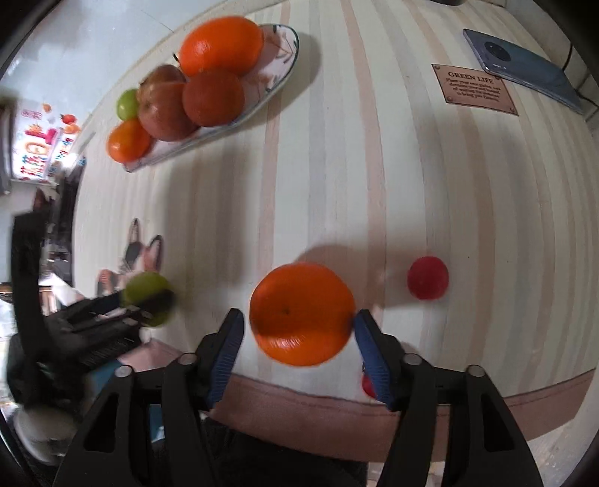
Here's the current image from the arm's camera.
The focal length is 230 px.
### Which way along the image's horizontal axis does the glossy orange located at column 302, row 308 need to go to meet the small brown card located at column 458, row 87? Pick left or right.
(a) left (b) right
b

### Is the glossy orange located at column 302, row 308 too wide for a 2.8 cm grip?
(a) Yes (b) No
a

### With respect to the picture, does the glossy orange located at column 302, row 308 head down or up to reach the small brown card located at column 458, row 87?
(a) up (b) down
a

